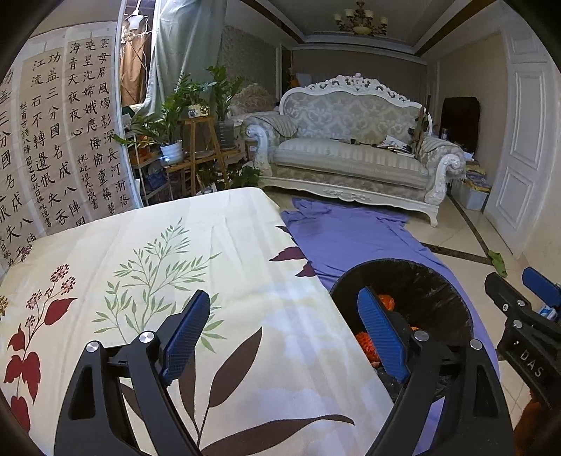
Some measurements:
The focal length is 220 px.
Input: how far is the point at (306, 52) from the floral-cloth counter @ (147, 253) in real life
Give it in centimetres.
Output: approximately 597.2 cm
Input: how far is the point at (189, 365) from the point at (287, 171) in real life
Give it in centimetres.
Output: approximately 170.0 cm
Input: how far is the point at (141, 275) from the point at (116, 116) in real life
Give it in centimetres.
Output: approximately 110.8 cm
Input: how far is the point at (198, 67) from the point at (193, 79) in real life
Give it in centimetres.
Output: approximately 32.9 cm
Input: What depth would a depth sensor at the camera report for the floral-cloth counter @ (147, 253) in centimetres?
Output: approximately 29.4 cm
